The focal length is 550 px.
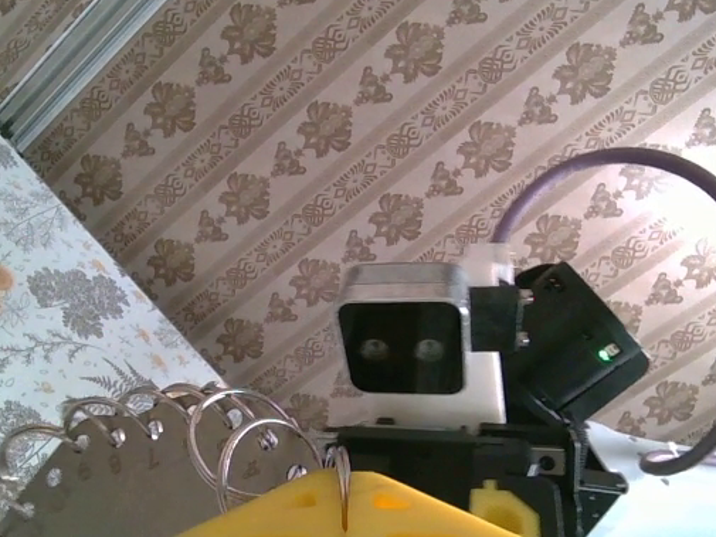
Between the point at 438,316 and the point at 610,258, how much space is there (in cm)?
60.4

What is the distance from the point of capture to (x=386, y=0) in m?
0.643

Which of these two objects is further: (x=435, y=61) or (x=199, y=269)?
(x=199, y=269)

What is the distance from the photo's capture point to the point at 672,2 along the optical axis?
62.9cm

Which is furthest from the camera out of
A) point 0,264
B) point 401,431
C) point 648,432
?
point 648,432

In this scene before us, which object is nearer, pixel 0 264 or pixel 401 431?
pixel 401 431

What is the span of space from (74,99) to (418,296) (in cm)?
67.6

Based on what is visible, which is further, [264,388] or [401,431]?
[264,388]

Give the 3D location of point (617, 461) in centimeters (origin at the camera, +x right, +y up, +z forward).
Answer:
(15.0, -11.2, 32.0)

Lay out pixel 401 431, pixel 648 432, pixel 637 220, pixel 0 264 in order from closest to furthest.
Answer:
pixel 401 431 < pixel 0 264 < pixel 637 220 < pixel 648 432

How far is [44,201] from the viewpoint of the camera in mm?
615

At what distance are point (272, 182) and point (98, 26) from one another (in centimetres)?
26.8

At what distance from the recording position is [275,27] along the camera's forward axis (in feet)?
2.151

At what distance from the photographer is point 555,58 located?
64.9 cm

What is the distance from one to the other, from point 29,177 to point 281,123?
11.77 inches

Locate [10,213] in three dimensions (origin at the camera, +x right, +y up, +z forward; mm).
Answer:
(-359, 57, 555)

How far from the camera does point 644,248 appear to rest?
0.697 metres

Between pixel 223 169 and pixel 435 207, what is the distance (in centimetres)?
27.2

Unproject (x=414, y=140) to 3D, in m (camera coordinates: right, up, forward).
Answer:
(0.068, 0.153, 0.679)

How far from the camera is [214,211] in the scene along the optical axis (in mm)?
714

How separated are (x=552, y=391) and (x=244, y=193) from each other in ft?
1.738

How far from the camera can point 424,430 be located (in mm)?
200

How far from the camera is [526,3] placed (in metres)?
0.636
